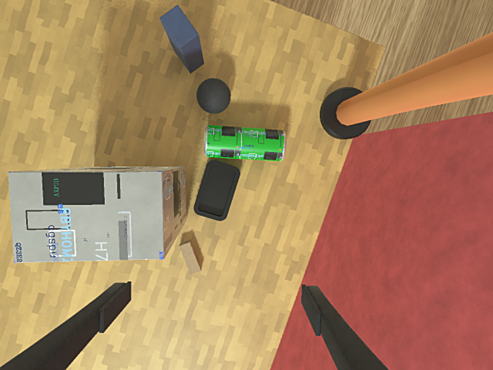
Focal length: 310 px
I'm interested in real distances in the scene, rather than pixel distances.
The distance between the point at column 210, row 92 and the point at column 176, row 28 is 0.11 m.
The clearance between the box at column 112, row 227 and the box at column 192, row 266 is 0.03 m.
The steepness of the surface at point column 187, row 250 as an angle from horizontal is 1°.
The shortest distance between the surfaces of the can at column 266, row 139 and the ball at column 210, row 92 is 0.02 m.
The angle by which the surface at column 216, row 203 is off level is 0°.
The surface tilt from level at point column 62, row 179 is 0°.
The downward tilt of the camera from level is 83°.
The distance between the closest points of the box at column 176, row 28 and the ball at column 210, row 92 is 0.03 m.
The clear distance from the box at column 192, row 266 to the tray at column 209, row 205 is 0.05 m.
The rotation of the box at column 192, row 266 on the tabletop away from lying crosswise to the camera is 70°.
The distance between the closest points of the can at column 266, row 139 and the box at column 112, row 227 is 0.04 m.
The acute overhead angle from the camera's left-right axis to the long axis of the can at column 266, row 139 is 4°.
